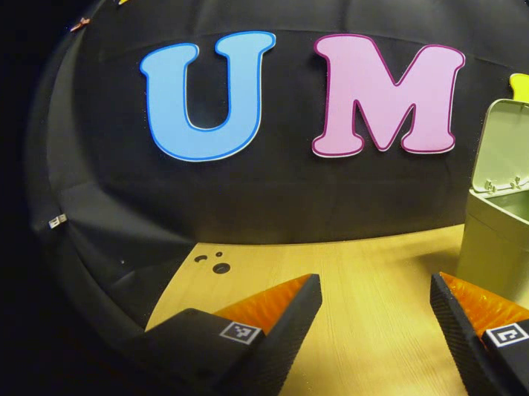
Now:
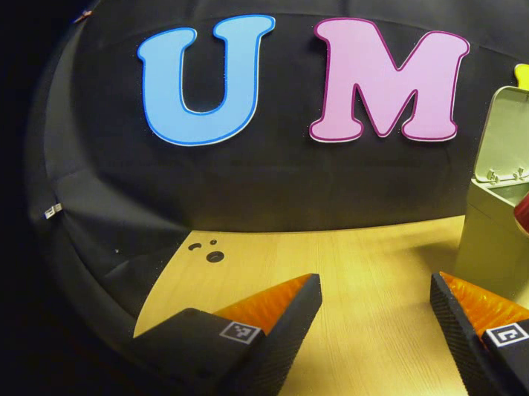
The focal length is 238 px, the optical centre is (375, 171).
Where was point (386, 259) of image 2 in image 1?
[388, 268]
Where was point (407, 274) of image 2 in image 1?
[409, 281]
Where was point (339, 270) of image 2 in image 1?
[343, 280]
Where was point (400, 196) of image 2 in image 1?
[401, 206]
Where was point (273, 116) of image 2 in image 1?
[276, 132]
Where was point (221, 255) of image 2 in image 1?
[226, 266]
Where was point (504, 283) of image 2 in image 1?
[503, 287]
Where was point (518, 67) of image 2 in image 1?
[513, 76]
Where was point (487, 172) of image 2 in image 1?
[484, 182]
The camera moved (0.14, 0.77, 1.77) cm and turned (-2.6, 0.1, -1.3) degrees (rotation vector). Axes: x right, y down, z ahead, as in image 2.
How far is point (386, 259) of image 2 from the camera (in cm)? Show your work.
Same point in image 1: (388, 268)
Lens distortion: too large to triangulate
Estimated depth ≈ 56.0 cm
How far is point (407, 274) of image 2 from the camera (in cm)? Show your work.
Same point in image 1: (409, 281)
Lens distortion: too large to triangulate
Estimated depth ≈ 50.9 cm
